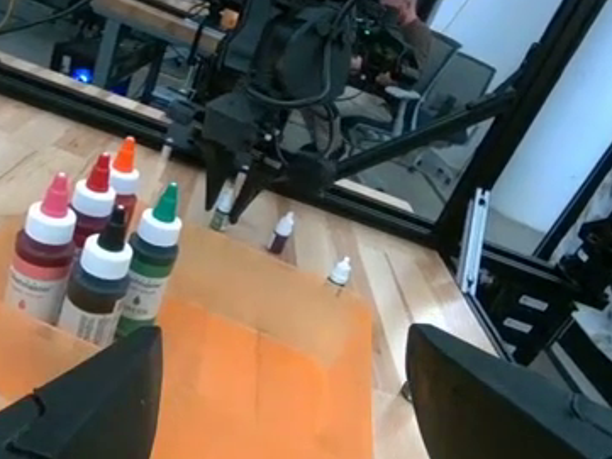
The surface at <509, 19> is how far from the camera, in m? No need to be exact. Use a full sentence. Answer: From the lens, the surface at <509, 19> is about 4.17 m away.
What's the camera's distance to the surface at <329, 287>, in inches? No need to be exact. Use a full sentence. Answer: From the viewpoint of this photo, the surface at <329, 287> is 18 in away.
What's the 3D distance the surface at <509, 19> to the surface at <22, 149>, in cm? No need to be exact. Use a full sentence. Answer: As the crow flies, the surface at <509, 19> to the surface at <22, 149> is 421 cm.
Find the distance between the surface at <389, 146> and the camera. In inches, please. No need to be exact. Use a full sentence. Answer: Relative to the camera, the surface at <389, 146> sits at a depth of 32 in.
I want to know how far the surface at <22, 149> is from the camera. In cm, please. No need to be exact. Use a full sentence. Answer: Seen from the camera, the surface at <22, 149> lies at a depth of 61 cm.
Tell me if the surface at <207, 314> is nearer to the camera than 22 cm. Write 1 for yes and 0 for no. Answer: 0
